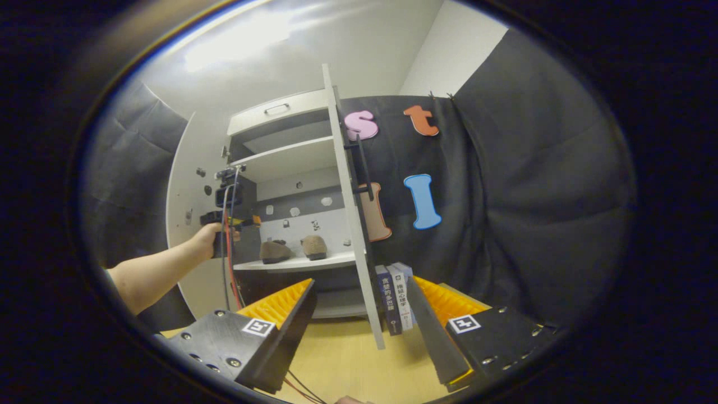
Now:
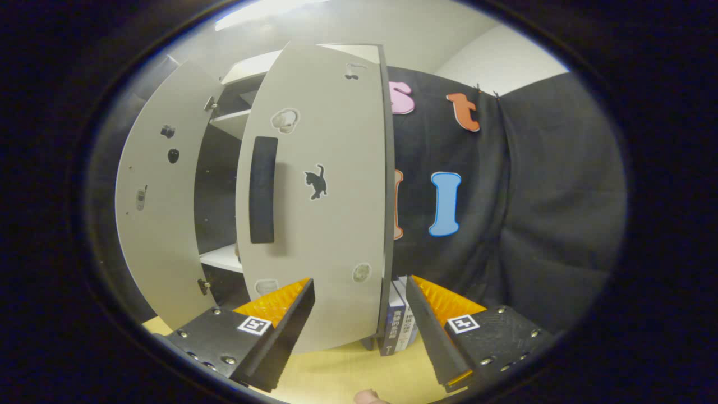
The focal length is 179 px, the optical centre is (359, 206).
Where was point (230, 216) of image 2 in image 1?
[252, 236]
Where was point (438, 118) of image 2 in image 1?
[400, 132]
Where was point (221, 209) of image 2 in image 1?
[244, 230]
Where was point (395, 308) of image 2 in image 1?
[382, 276]
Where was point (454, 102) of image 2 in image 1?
[411, 115]
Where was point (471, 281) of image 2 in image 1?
[474, 264]
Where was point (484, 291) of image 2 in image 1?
[492, 273]
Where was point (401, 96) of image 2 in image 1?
[366, 122]
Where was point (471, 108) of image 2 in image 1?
[427, 115]
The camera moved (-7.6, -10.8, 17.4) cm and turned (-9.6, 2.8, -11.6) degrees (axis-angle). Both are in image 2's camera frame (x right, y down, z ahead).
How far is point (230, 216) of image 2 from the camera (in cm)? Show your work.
Match in image 1: (252, 236)
Lens distortion: too large to triangulate
Depth ≈ 54.3 cm
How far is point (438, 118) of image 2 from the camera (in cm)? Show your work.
Match in image 1: (400, 132)
Lens distortion: too large to triangulate
Depth ≈ 69.3 cm
